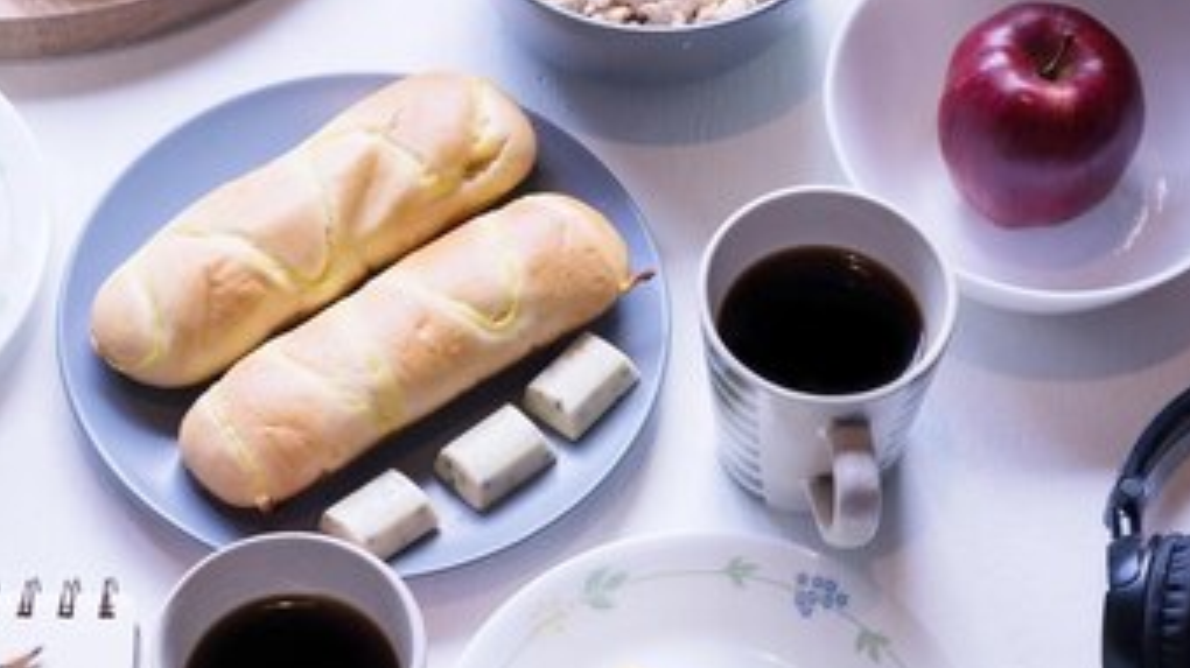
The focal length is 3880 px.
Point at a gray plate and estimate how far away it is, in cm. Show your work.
Pixel: (155, 410)
Edge pixels: (64, 285), (652, 403)
Span in pixels = √((652 - 64)² + (403 - 285)²) = 600 px
Actual span ≈ 20.4 cm
Distance from the camera = focal length × actual span / span in pixels = 3880 × 20.4 / 600 = 131.9 cm
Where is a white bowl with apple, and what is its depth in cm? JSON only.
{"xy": [1051, 113], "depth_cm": 130.9}
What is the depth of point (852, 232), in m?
1.26
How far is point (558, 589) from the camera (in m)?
1.26
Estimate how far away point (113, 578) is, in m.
1.27
